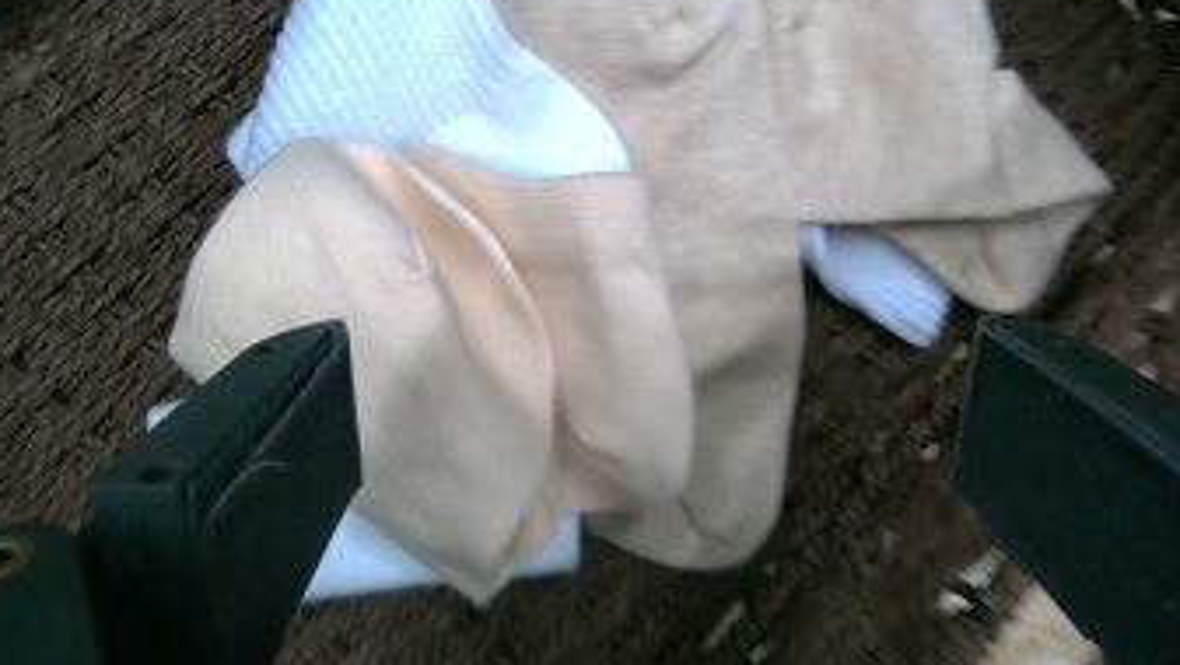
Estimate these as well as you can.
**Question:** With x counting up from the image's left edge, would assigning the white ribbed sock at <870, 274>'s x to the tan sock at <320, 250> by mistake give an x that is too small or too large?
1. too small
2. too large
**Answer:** 2

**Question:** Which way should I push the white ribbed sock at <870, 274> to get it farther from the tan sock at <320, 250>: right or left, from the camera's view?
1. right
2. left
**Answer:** 1

